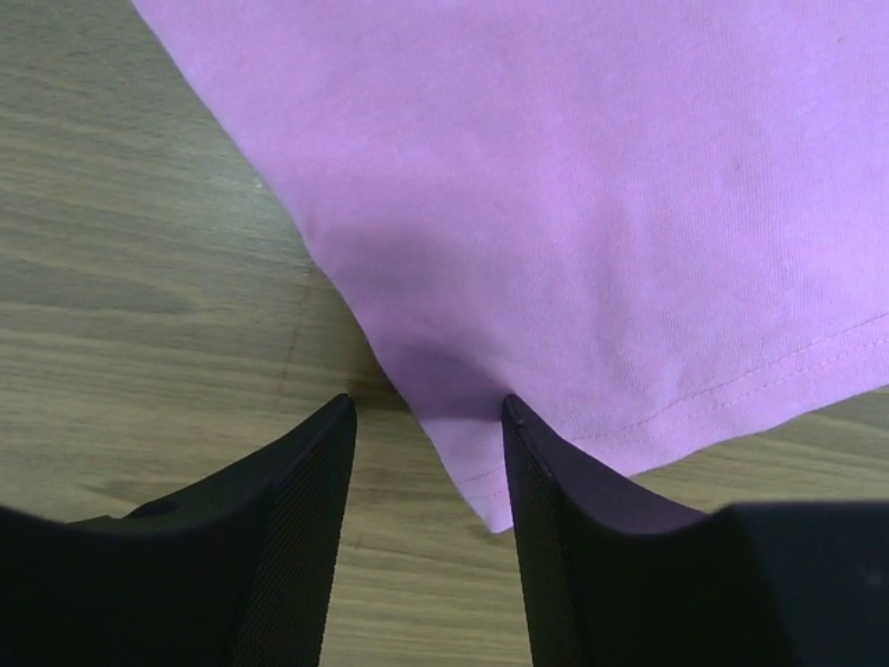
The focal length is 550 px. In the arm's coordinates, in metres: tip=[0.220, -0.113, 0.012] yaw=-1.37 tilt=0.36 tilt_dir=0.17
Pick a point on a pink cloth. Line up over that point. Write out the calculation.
Pink cloth: pixel (600, 209)
Going straight down, the gripper lands at: (425, 401)
Gap right in the image ≈ 0.042 m
Gap up in the image ≈ 0.054 m
Image right, in the arm's axes = (cos(yaw), sin(yaw)) = (cos(-1.37), sin(-1.37)) = (0.199, -0.980)
Image up, in the arm's axes = (-sin(yaw), cos(yaw)) = (0.980, 0.199)
Move = gap right × image right + gap up × image up = 0.042 × (0.199, -0.980) + 0.054 × (0.980, 0.199) = (0.061, -0.030) m
Target = tip + move = (0.220, -0.113) + (0.061, -0.030) = (0.281, -0.143) m
Length of the move = √(0.061² + (-0.030)²) = 0.068 m
Lined up already (within 0.02 m)? 0.068 ≥ 0.02, so no
